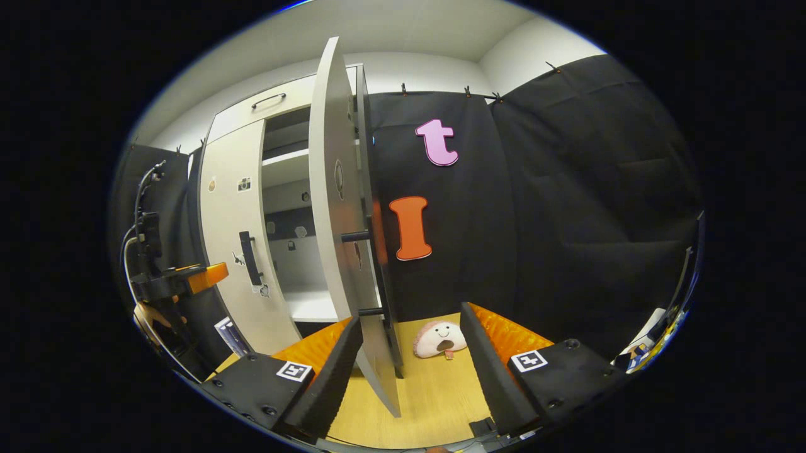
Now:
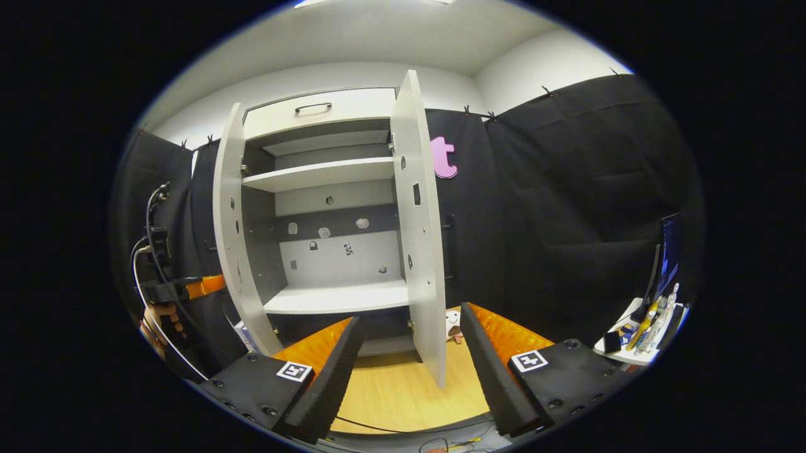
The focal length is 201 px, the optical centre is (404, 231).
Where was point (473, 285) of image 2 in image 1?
[480, 291]
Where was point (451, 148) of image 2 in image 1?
[449, 132]
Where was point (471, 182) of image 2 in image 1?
[475, 170]
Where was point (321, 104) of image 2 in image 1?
[276, 95]
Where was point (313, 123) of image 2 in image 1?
[268, 116]
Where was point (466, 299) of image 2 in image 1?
[468, 300]
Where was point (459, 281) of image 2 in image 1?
[463, 285]
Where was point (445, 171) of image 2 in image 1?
[443, 157]
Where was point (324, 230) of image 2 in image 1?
[301, 229]
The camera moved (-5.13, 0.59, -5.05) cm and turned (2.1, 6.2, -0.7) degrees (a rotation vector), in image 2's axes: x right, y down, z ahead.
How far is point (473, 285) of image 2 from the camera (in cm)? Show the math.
Same point in image 1: (480, 291)
Lens distortion: too large to triangulate
Depth ≈ 43.9 cm
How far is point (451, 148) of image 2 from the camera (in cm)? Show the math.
Same point in image 1: (449, 132)
Lens distortion: too large to triangulate
Depth ≈ 41.6 cm
